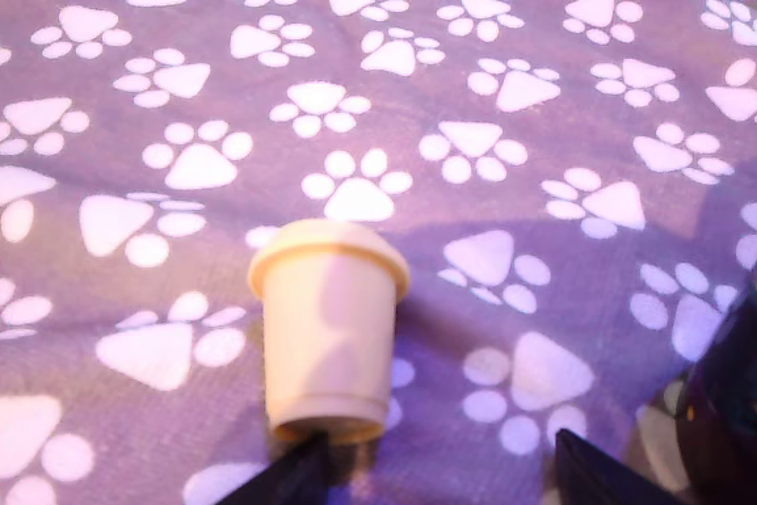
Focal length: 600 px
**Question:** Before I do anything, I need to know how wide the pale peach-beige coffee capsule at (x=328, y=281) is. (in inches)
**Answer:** around 1.1 inches

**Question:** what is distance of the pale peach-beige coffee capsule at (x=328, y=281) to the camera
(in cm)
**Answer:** around 12.4 centimetres

